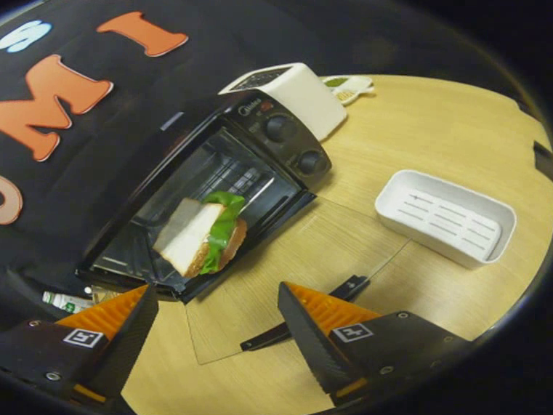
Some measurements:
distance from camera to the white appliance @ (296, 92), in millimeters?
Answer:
about 316mm
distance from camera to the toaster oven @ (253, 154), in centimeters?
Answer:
about 26.7cm
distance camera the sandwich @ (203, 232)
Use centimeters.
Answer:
about 25.2cm
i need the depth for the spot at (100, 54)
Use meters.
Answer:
about 0.379m
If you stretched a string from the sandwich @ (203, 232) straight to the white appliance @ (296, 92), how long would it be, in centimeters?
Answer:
about 26.2cm
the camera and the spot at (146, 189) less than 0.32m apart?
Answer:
yes
